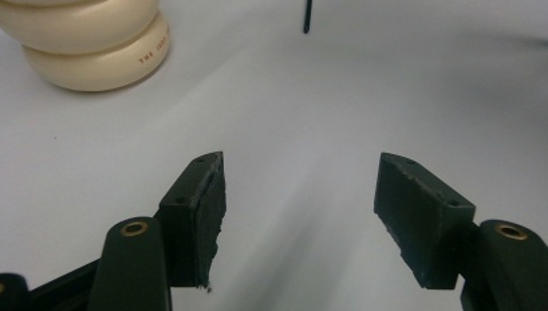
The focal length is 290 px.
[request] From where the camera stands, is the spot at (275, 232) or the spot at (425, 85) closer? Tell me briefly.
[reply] Closer: the spot at (275, 232)
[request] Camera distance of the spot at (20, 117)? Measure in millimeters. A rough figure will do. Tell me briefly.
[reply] Roughly 205 mm.
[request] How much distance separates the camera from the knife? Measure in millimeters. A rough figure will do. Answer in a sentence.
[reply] I don't see a knife.
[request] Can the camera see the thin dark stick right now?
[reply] yes
